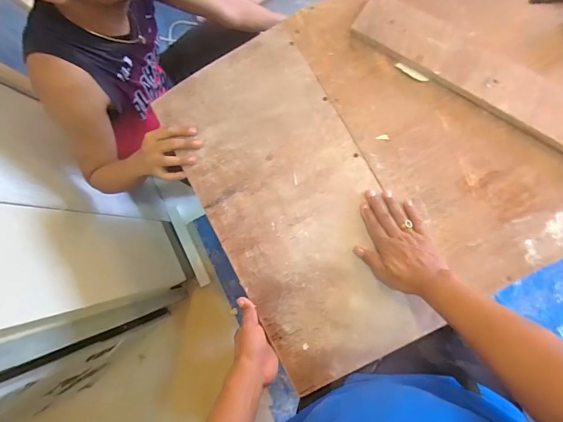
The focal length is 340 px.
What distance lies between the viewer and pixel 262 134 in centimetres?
62.2

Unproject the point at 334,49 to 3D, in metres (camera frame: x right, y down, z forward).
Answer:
(0.098, -0.295, 0.621)

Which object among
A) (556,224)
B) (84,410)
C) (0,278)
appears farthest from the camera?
(84,410)

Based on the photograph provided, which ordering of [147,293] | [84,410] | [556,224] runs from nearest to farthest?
[556,224] < [147,293] < [84,410]

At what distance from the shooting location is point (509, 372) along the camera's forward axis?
0.339 metres

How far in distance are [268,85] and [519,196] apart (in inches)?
18.70

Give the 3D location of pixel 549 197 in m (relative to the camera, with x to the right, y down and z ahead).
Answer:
(0.441, -0.023, 0.548)

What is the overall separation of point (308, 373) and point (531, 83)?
61.0 centimetres

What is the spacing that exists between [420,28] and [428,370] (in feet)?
1.839

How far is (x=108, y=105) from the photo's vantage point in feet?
2.511

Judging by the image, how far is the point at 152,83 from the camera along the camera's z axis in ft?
2.941

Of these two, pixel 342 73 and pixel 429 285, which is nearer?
pixel 429 285

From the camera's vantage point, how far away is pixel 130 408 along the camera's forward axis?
1460mm

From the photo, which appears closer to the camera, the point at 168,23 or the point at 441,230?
the point at 441,230

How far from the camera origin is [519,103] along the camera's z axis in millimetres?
547

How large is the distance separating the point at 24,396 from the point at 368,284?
2.729ft

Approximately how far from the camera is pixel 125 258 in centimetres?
108.9

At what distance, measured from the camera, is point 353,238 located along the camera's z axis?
0.593m

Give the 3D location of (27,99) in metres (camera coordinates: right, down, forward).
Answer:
(-0.651, -0.287, 0.906)

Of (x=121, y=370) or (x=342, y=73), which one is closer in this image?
(x=342, y=73)

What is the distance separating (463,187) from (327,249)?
0.252m

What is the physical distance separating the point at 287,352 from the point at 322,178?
31.0cm

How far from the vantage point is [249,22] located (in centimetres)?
102.6
